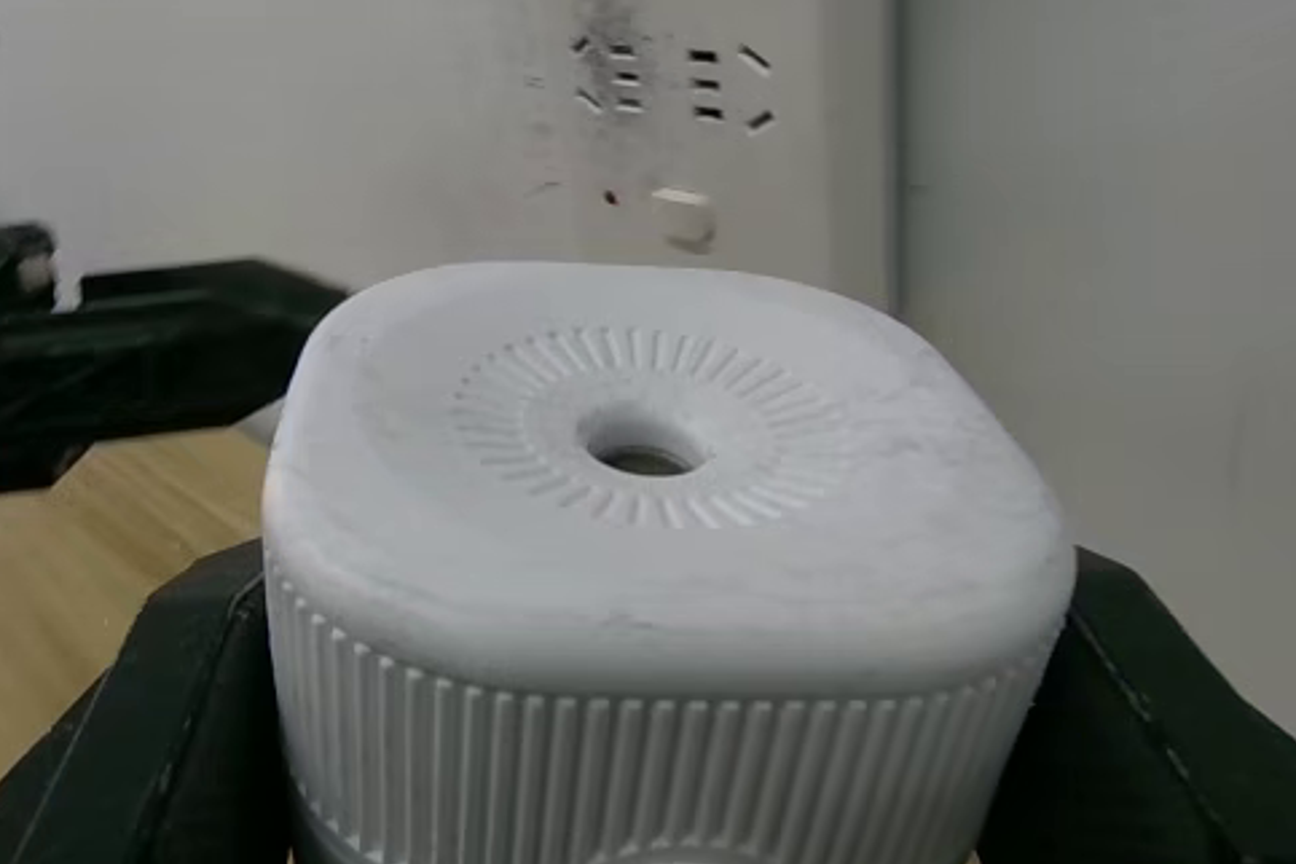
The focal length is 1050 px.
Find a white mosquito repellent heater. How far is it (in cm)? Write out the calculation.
Location: (669, 583)
Edges: (273, 650), (1041, 671)
Span in pixels = sqrt((1041 - 273)**2 + (671 - 650)**2) = 768 px
Actual span ~ 5.0 cm
Distance from the camera = focal length * actual span / span in pixels = 1050 * 5.0 / 768 = 6.8 cm
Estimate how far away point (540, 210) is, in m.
0.346
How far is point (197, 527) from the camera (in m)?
0.545
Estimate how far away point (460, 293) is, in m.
0.098
